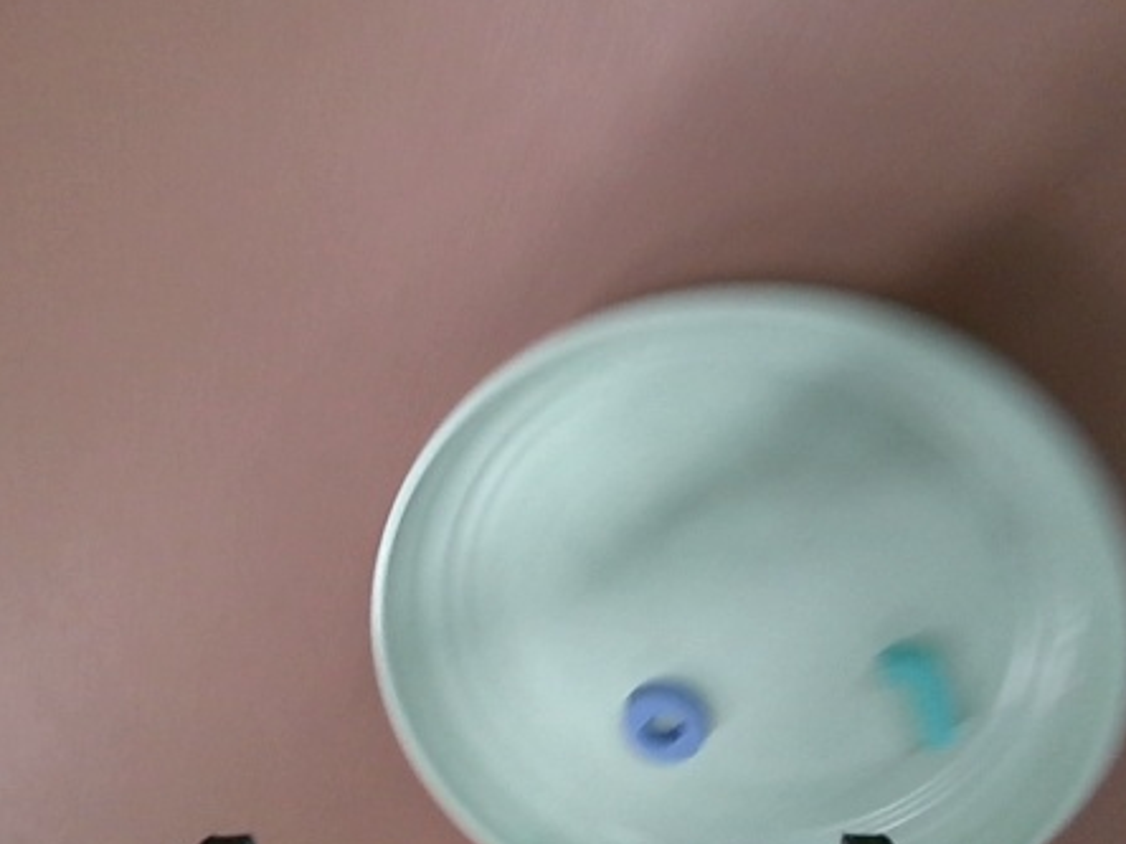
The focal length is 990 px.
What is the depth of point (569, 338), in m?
0.231
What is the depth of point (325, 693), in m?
0.310
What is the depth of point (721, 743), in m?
0.291
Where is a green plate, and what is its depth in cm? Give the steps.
Position in the image: (556, 477)
Endpoints: (392, 722), (1121, 512)
Size in the image = √((1121 − 392)² + (722 − 512)²) = 759 px
Real size ≈ 19.7 cm
Depth = focal length × real size / size in the image = 990 × 19.7 / 759 = 25.7 cm
